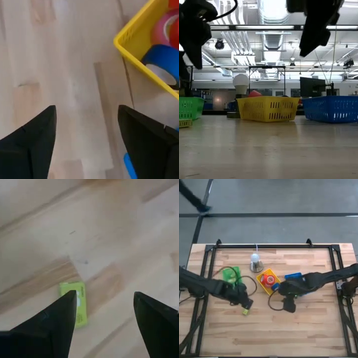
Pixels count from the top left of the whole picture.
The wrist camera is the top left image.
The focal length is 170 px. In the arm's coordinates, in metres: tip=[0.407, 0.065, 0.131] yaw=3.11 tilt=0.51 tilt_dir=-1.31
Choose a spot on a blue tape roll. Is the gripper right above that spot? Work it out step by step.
Blue tape roll: pixel (168, 66)
Going straight down, the gripper lands at: (97, 111)
Gap right in the picture ≈ 0.080 m
Gap up in the picture ≈ 0.050 m
Picture right, in the arm's axes = (cos(yaw), sin(yaw)) = (cos(3.11), sin(3.11)) = (-1.000, 0.032)
Picture up, in the arm's axes = (-sin(yaw), cos(yaw)) = (-0.032, -1.000)
Move = gap right * picture right + gap up * picture up = 0.080 * (-1.000, 0.032) + 0.050 * (-0.032, -1.000) = (-0.082, -0.047) m
New position = tip + move = (0.407, 0.065) + (-0.082, -0.047) = (0.325, 0.018) m
Distance to move = sqrt((-0.082)^2 + (-0.047)^2) = 0.095 m
Lined up (within 0.02 m)? 0.095 >= 0.02, so no
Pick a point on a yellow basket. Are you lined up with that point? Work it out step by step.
Yellow basket: pixel (132, 48)
Going straight down, the gripper lands at: (97, 111)
Gap right in the picture ≈ 0.052 m
Gap up in the picture ≈ 0.092 m
Picture right, in the arm's axes = (cos(yaw), sin(yaw)) = (cos(3.11), sin(3.11)) = (-1.000, 0.032)
Picture up, in the arm's axes = (-sin(yaw), cos(yaw)) = (-0.032, -1.000)
Move = gap right * picture right + gap up * picture up = 0.052 * (-1.000, 0.032) + 0.092 * (-0.032, -1.000) = (-0.055, -0.090) m
New position = tip + move = (0.407, 0.065) + (-0.055, -0.090) = (0.352, -0.025) m
Distance to move = sqrt((-0.055)^2 + (-0.090)^2) = 0.105 m
Lined up (within 0.02 m)? 0.105 >= 0.02, so no
